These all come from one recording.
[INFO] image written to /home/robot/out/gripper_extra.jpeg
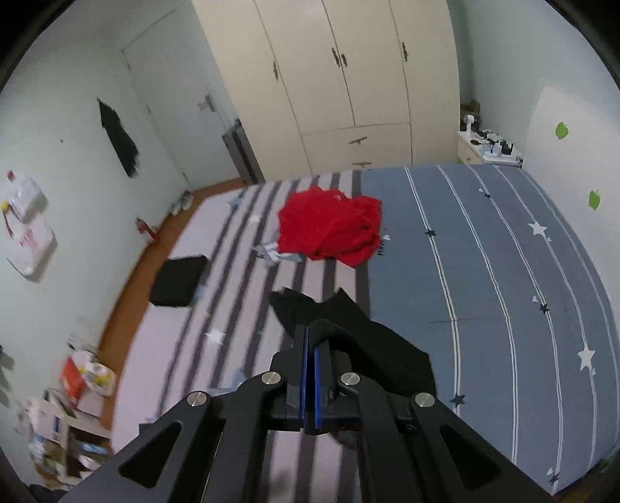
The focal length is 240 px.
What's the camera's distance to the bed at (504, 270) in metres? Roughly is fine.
0.57 metres
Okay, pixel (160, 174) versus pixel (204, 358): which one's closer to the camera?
pixel (204, 358)
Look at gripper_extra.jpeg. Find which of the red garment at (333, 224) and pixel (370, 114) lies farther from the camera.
pixel (370, 114)
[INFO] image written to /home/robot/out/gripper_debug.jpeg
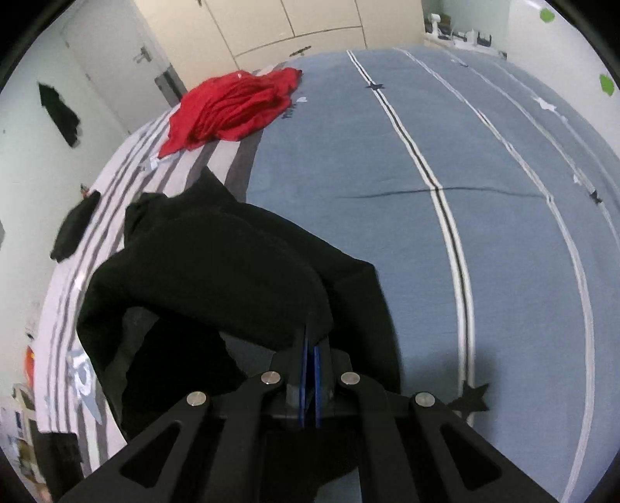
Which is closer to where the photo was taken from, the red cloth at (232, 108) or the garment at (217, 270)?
the garment
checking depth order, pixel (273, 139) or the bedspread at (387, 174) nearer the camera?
the bedspread at (387, 174)
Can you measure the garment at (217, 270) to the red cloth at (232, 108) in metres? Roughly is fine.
0.40 metres
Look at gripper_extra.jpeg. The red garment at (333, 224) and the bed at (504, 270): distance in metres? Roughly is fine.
0.59 metres
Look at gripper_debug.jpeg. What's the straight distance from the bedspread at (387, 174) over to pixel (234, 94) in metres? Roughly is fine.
0.37 metres
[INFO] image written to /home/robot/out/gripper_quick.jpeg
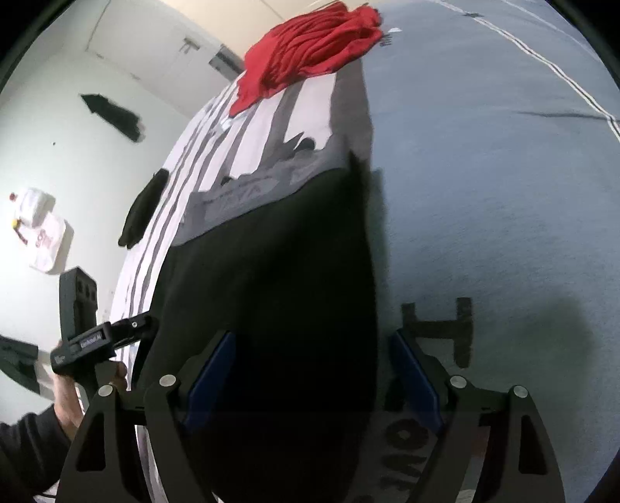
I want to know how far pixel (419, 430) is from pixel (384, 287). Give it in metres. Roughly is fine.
0.07 metres
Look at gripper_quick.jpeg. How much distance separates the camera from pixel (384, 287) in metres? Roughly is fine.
0.12 metres
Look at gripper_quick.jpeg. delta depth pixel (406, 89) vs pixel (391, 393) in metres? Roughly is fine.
0.07 metres
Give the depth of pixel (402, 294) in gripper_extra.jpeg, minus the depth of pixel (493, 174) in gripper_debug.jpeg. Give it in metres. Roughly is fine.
0.42 metres
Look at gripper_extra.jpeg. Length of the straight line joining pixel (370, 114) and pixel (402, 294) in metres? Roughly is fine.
1.31 metres
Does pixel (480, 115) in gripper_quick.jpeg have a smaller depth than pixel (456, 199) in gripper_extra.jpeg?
yep
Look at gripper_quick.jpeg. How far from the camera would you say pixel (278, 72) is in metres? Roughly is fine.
0.30 metres
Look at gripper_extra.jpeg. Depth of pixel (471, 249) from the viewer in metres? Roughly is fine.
0.65 metres
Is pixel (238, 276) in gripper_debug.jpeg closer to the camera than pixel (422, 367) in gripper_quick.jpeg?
nope
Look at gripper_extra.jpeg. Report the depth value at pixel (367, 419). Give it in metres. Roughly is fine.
0.06 metres
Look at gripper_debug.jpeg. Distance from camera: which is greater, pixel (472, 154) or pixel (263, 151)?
pixel (263, 151)
